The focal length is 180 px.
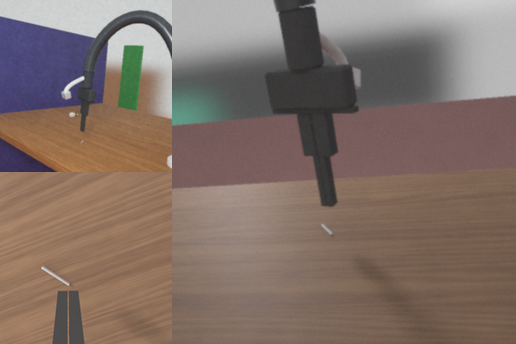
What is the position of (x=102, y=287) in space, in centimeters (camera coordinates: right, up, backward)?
(1.6, -3.1, -18.5)

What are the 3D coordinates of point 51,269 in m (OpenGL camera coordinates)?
(-0.034, -0.011, -0.173)

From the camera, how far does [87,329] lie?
0.653 feet

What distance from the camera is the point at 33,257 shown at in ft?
0.548

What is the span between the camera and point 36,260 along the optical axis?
16.8 cm

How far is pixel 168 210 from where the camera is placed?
16.9 centimetres

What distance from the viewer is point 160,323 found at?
0.208m

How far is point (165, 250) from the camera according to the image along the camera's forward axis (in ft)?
0.593

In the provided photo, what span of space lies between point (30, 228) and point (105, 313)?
119 millimetres

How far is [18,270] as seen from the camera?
169mm

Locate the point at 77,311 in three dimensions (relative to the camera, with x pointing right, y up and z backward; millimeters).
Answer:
(-5, -34, -112)

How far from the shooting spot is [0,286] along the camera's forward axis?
0.172 m

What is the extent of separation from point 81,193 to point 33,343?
16.8 centimetres

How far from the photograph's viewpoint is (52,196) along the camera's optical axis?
153 millimetres
